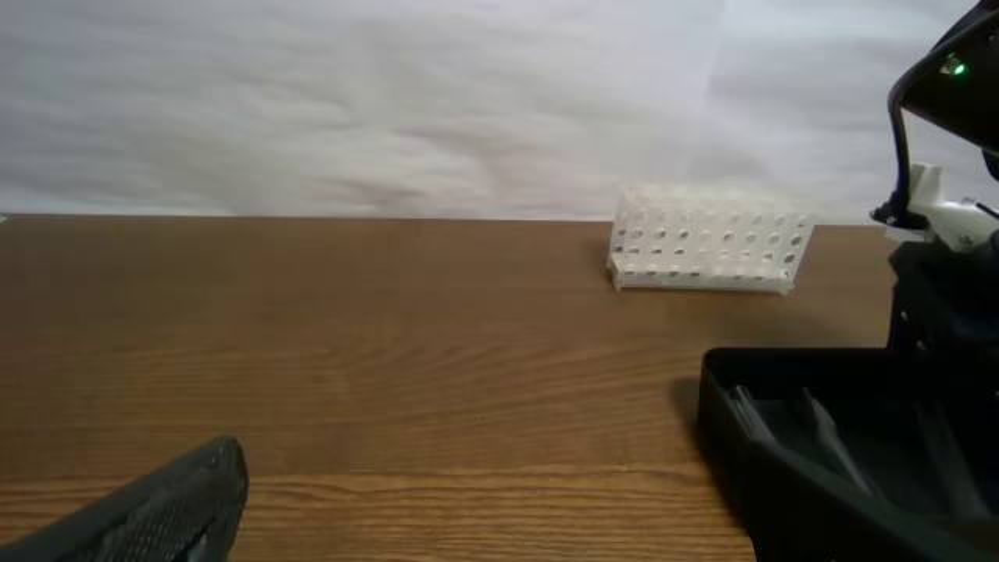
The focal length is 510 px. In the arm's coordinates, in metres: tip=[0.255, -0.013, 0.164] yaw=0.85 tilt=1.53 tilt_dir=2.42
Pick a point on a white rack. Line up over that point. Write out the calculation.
White rack: at (695, 241)
Where the gripper would land: below the image
Gap right in the image ~ 0.187 m
Gap up in the image ~ 0.372 m
Image right, in the arm's axes = (cos(yaw), sin(yaw)) = (cos(0.85), sin(0.85)) = (0.660, 0.751)
Image up, in the arm's axes = (-sin(yaw), cos(yaw)) = (-0.751, 0.660)
Move = gap right * image right + gap up * image up = 0.187 * (0.660, 0.751) + 0.372 * (-0.751, 0.660) = (-0.156, 0.386) m
Target = tip + move = (0.255, -0.013) + (-0.156, 0.386) = (0.099, 0.373) m
Distance to move = sqrt((-0.156)**2 + 0.386**2) = 0.416 m
Lined up to begin with (within 0.02 m)? 0.416 >= 0.02, so no
